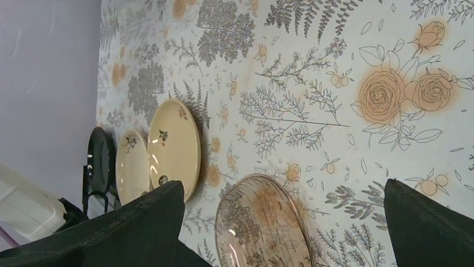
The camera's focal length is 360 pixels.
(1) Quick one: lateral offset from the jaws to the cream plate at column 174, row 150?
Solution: left: 16.4 cm
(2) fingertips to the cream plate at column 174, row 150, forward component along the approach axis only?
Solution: 24.4 cm
